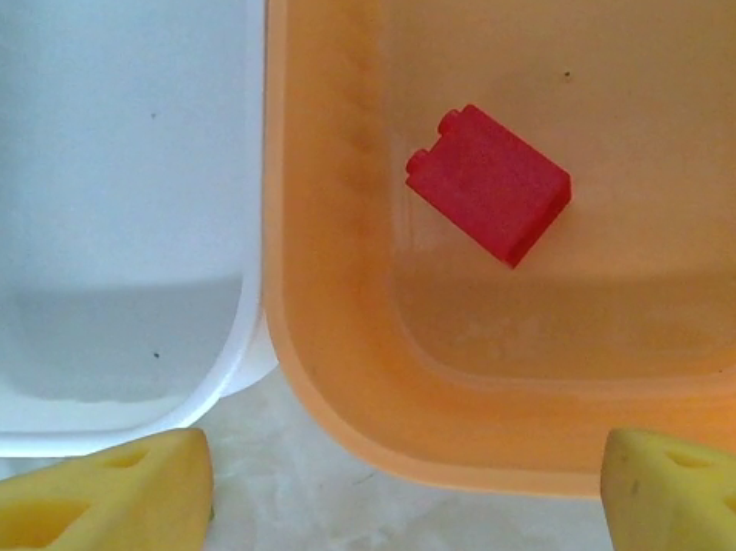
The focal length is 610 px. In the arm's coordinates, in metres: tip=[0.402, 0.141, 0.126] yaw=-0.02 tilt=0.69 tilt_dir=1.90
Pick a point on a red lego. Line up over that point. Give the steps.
Red lego: pixel (481, 174)
Spot straight below the gripper: (491, 406)
Offset right in the picture ≈ 0.002 m
Offset up in the picture ≈ 0.067 m
Picture right, in the arm's axes = (cos(yaw), sin(yaw)) = (cos(-0.02), sin(-0.02)) = (1.000, -0.020)
Picture up, in the arm's axes = (-sin(yaw), cos(yaw)) = (0.020, 1.000)
Move = offset right × picture right + offset up × picture up = 0.002 × (1.000, -0.020) + 0.067 × (0.020, 1.000) = (0.003, 0.067) m
Target = tip + move = (0.402, 0.141) + (0.003, 0.067) = (0.405, 0.208) m
Length of the move = √(0.003² + 0.067²) = 0.067 m
Lined up already (within 0.02 m)? 0.067 ≥ 0.02, so no
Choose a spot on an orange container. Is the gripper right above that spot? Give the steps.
Orange container: pixel (705, 300)
Spot straight below the gripper: (491, 406)
Offset right in the picture ≈ 0.065 m
Offset up in the picture ≈ 0.031 m
Picture right, in the arm's axes = (cos(yaw), sin(yaw)) = (cos(-0.02), sin(-0.02)) = (1.000, -0.020)
Picture up, in the arm's axes = (-sin(yaw), cos(yaw)) = (0.020, 1.000)
Move = offset right × picture right + offset up × picture up = 0.065 × (1.000, -0.020) + 0.031 × (0.020, 1.000) = (0.066, 0.030) m
Target = tip + move = (0.402, 0.141) + (0.066, 0.030) = (0.468, 0.171) m
Length of the move = √(0.066² + 0.030²) = 0.072 m
Lined up (within 0.02 m)? 0.072 ≥ 0.02, so no
